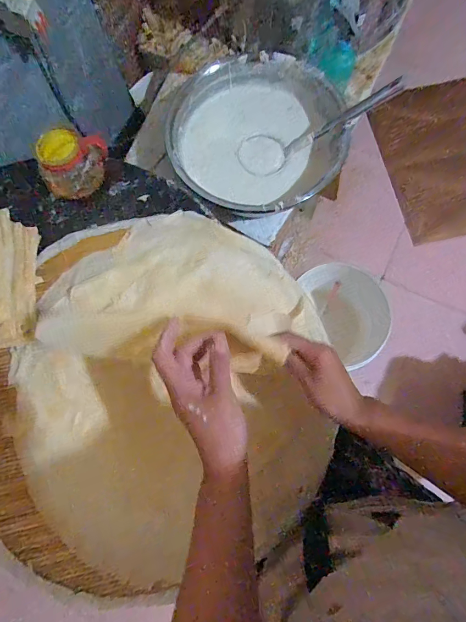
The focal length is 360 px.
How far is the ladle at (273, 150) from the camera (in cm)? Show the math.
Edge pixels: (237, 154), (404, 86)
Real size ≈ 39.7 cm
Apparent size = √((404 − 237)² + (154 − 86)²) = 180 px
Distance = focal length × real size / apparent size = 360 × 39.7 / 180 = 79.4 cm
